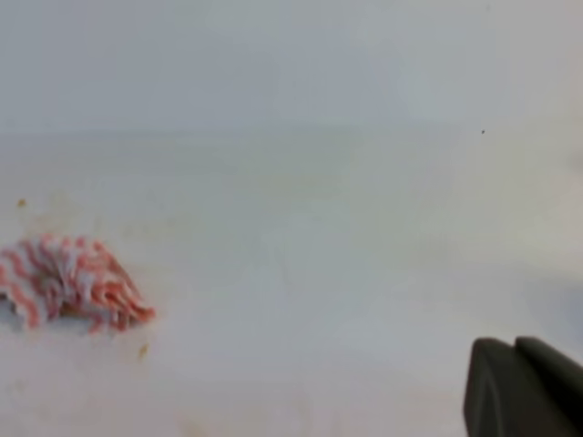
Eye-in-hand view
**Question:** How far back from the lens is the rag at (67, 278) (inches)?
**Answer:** About 14 inches.

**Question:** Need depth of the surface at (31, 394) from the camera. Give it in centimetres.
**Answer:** About 31 centimetres.

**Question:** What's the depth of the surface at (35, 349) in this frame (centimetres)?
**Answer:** About 33 centimetres.

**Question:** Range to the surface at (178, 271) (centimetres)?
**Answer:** About 39 centimetres.

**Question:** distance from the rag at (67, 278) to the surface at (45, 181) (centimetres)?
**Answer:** About 18 centimetres.

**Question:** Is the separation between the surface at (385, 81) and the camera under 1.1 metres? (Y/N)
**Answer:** Y.

